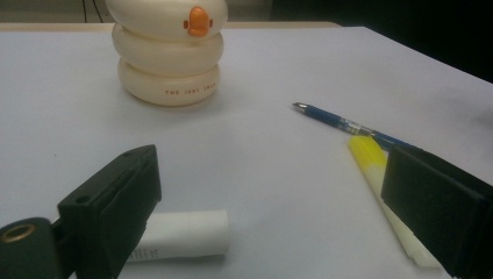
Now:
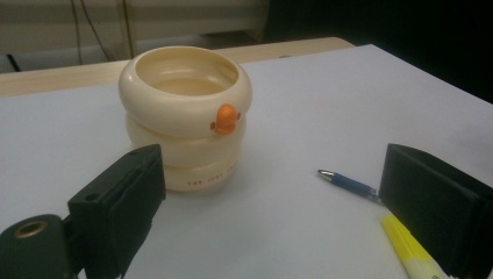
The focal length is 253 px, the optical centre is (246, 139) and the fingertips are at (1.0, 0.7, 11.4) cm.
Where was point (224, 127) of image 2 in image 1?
[197, 28]
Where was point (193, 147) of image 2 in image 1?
[169, 50]
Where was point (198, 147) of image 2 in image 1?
[174, 51]
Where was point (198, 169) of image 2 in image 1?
[175, 79]
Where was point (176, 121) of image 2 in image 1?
[152, 18]
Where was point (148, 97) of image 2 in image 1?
out of view
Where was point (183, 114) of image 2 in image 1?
[159, 11]
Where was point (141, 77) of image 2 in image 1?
out of view
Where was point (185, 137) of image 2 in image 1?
[161, 39]
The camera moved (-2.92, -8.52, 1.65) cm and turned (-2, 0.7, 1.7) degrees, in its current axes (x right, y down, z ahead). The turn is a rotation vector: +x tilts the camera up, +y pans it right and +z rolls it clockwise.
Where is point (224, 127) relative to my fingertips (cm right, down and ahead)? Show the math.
Same point in image 1: (197, 28)
Lens distortion: small
Without the rotation = (197, 28) rotated by (2, -0.7, -1.7) degrees = (189, 19)
Parallax in y = 19 − 127 = -108 px
Pixels from centre = 19 − 139 = -120 px
Depth = (focal length × move down − pixels from centre × move ahead) / parallax = (253 × (-8.52) − (-120) × 1.65) / (-108) = (-2155.56 − (-198)) / (-108) = -1957.56 / (-108) = 18.1 cm
Right of the camera = (x − centre x) × depth / focal length = (224 − 246) × 18.1 / 253 = -1.6 cm
Down from the camera = (y − centre y) × depth / focal length = (127 − 139) × 18.1 / 253 = -0.9 cm
From the fingertips = (right, down, depth) − fingertips = (-1.6, -0.9, 18.1) − (1.0, 0.7, 11.4) = (-2.6, -1.6, 6.7) cm
Is that point where the fingertips would close? no
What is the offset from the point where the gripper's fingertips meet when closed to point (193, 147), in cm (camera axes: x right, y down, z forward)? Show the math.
Same point in image 1: (169, 50)
Lens distortion: small
Without the rotation = (169, 50) rotated by (2, -0.7, -1.7) degrees = (162, 42)
Parallax in y = 42 − 147 = -105 px
Pixels from centre = 42 − 139 = -97 px
Depth = (focal length × move down − pixels from centre × move ahead) / parallax = (253 × (-8.52) − (-97) × 1.65) / (-105) = (-2155.56 − (-160.05)) / (-105) = -1995.51 / (-105) = 19.0 cm
Right of the camera = (x − centre x) × depth / focal length = (193 − 246) × 19.0 / 253 = -4.0 cm
Down from the camera = (y − centre y) × depth / focal length = (147 − 139) × 19.0 / 253 = 0.6 cm
From the fingertips = (right, down, depth) − fingertips = (-4.0, 0.6, 19.0) − (1.0, 0.7, 11.4) = (-5.0, -0.1, 7.6) cm
Is that point where the fingertips would close? no
